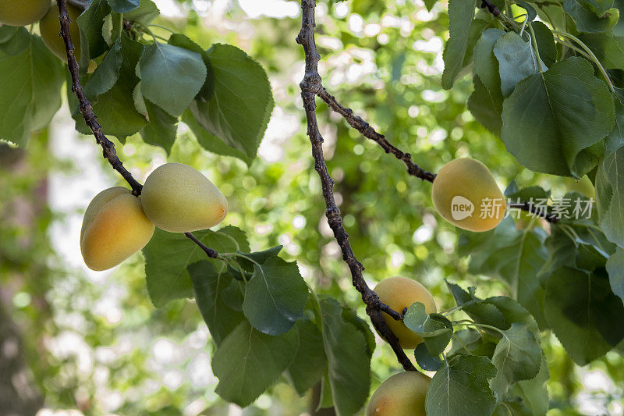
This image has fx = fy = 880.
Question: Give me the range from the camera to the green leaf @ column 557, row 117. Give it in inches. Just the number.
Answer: 18.9

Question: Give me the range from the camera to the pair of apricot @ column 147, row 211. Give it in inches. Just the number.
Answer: 18.9

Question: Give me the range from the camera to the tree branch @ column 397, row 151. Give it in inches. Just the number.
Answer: 22.3

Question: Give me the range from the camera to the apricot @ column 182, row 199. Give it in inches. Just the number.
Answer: 18.8

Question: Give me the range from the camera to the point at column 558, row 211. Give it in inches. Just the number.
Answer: 24.7

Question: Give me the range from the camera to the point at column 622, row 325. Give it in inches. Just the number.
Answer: 23.1

